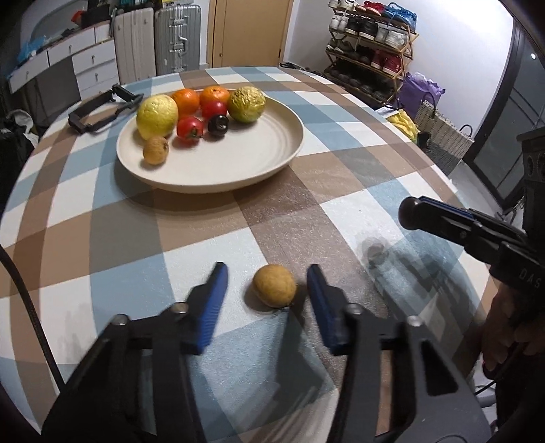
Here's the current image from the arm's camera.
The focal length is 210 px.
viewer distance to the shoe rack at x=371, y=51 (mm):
1050
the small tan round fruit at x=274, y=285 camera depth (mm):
107
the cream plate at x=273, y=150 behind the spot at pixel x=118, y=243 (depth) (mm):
81
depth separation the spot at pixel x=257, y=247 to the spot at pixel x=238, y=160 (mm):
50
